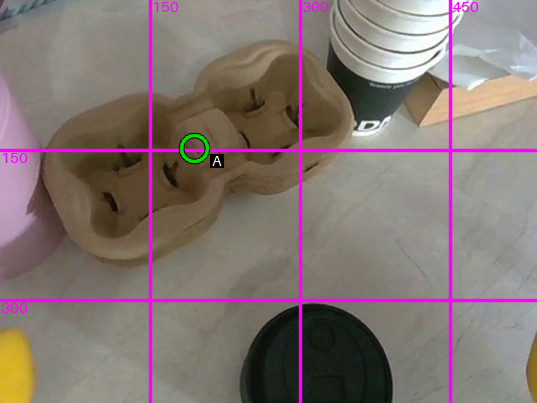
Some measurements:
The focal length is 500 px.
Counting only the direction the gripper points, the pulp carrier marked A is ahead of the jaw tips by 24.8 centimeters.
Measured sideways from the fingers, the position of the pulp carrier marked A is 5.6 centimeters left.
